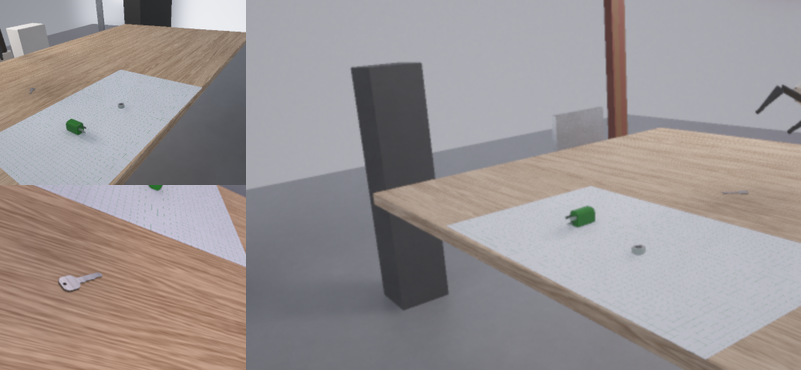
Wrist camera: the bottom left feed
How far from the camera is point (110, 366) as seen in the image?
0.262 metres

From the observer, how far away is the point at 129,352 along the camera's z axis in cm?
28.0

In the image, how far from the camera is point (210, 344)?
1.060ft

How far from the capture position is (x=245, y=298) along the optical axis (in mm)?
417
